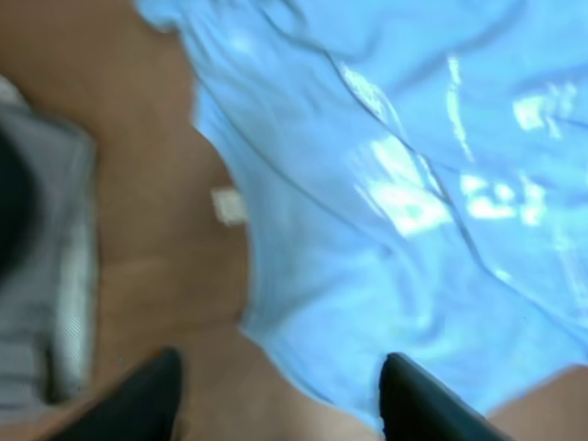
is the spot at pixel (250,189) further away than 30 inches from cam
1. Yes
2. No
2
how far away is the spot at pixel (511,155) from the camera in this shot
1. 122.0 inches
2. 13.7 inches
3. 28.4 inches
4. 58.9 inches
2
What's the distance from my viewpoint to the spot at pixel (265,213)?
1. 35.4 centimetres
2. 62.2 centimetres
1
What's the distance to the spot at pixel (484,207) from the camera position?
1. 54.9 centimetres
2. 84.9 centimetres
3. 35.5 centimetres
3
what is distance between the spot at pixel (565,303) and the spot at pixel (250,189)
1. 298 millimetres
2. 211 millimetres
1
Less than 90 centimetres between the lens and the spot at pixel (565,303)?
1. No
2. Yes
2
